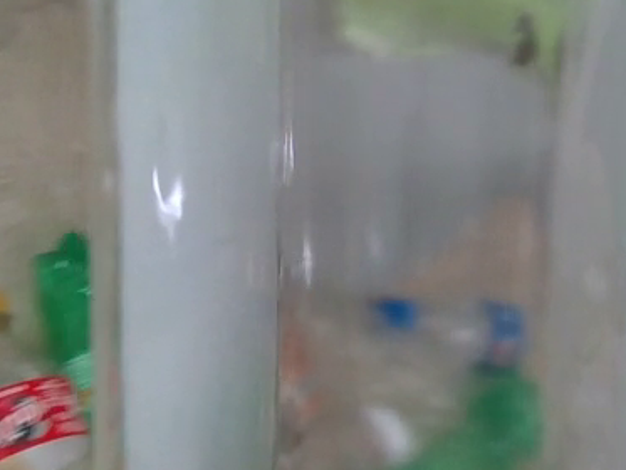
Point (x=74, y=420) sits 32.1 centimetres from the camera.
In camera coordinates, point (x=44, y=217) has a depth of 44.1 centimetres.
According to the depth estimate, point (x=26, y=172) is 45.4 centimetres from the camera.
